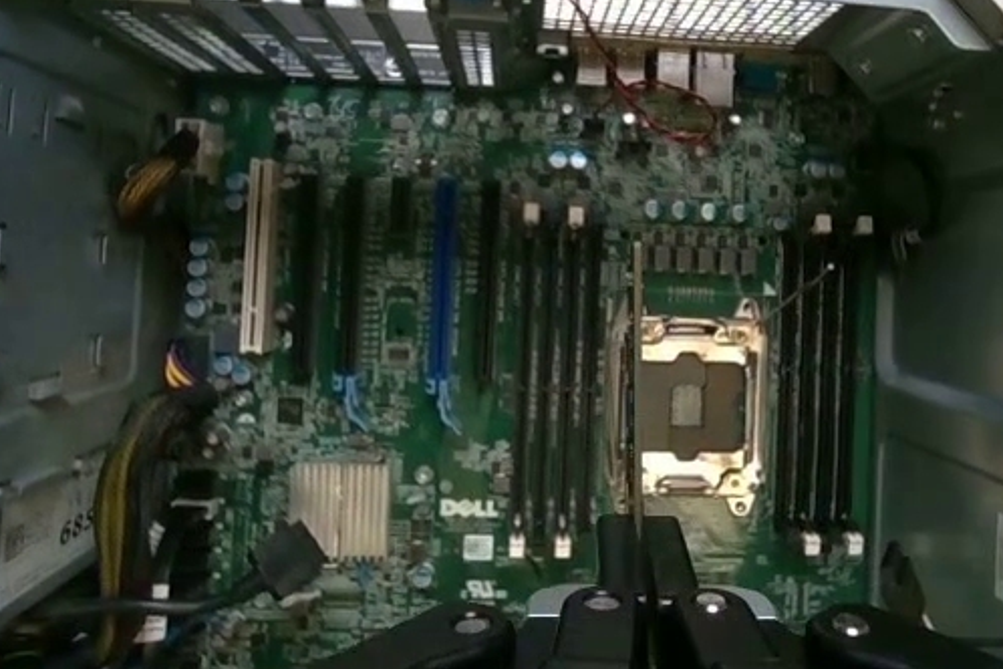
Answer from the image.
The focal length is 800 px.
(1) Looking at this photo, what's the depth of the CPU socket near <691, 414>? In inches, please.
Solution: The depth is 14.7 in.
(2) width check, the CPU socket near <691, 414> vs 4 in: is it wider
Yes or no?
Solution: No.
